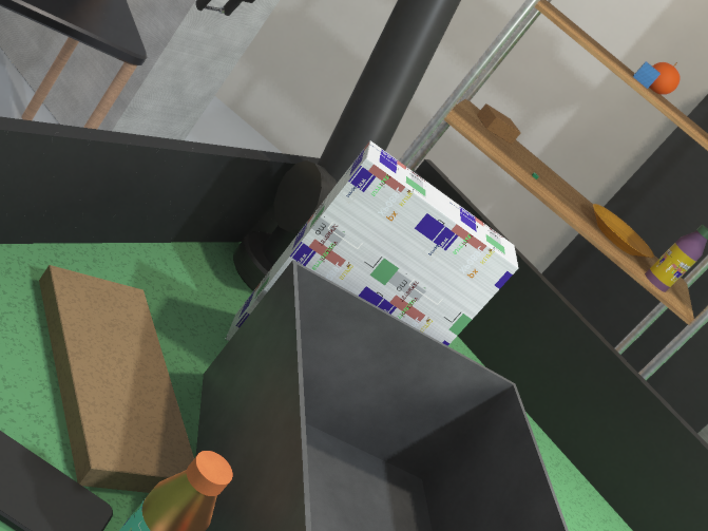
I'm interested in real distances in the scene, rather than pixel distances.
measured distance the spot at (243, 460) to the spot at (288, 228) - 428 mm
the spot at (376, 265) to the box at (113, 383) straight line - 310 mm
deeper object, the spot at (125, 455) vs the bottle at (171, 514) - the spot at (125, 455)
the box at (113, 383) distance to camera - 856 mm
the spot at (80, 300) depth value - 919 mm
Euclidean distance the spot at (80, 300) to the bottle at (171, 514) - 329 mm
